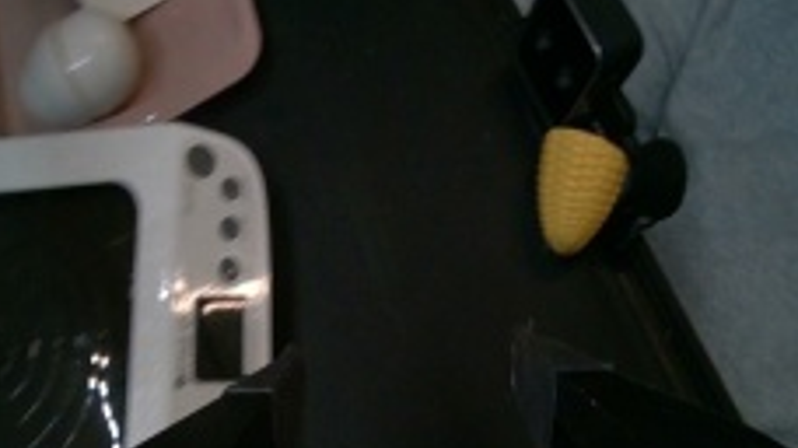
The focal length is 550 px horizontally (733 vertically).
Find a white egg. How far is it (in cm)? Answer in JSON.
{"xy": [78, 64], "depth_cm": 26.6}
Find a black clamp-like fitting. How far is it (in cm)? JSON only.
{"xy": [586, 29], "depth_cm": 24.1}
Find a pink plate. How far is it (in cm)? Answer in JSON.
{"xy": [176, 43], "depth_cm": 29.8}
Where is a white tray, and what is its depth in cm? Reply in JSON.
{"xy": [36, 281], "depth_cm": 23.8}
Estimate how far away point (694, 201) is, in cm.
42.4
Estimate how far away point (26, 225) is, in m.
0.244
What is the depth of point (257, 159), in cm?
28.2
